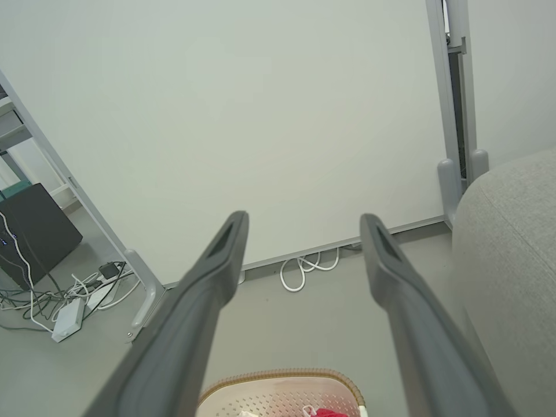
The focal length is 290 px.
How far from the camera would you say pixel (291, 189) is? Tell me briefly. It's about 75.1 cm away.
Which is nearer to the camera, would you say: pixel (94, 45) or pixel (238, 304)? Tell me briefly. Pixel (94, 45) sits closer.
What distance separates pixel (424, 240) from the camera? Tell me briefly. 78.9 cm or so.
